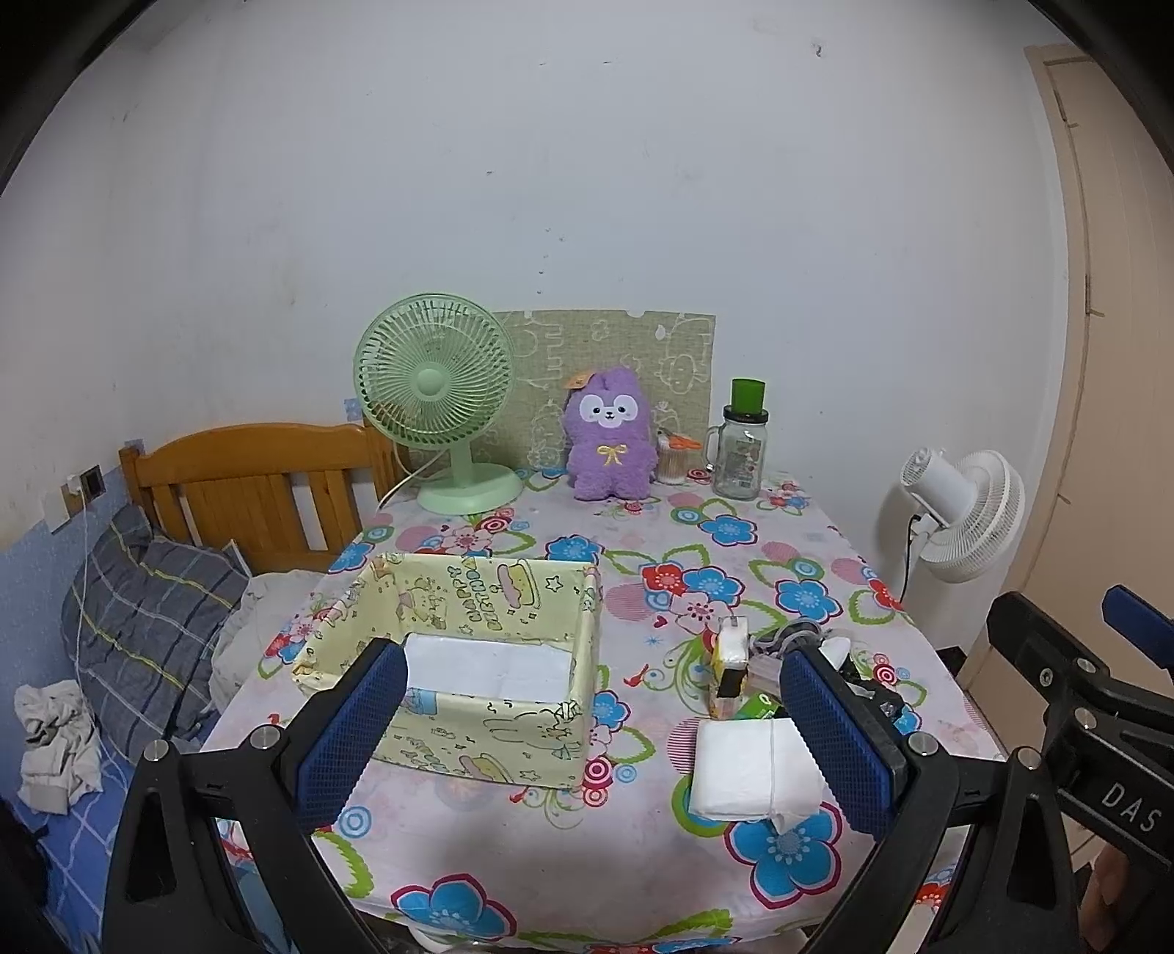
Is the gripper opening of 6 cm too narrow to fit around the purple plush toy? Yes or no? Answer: Yes
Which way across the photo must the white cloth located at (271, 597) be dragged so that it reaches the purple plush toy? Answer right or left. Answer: right
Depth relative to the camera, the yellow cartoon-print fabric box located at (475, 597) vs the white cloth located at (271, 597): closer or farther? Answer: closer
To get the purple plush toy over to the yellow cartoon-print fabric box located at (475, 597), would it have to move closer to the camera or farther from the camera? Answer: closer
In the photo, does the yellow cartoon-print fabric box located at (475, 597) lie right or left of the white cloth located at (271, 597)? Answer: right
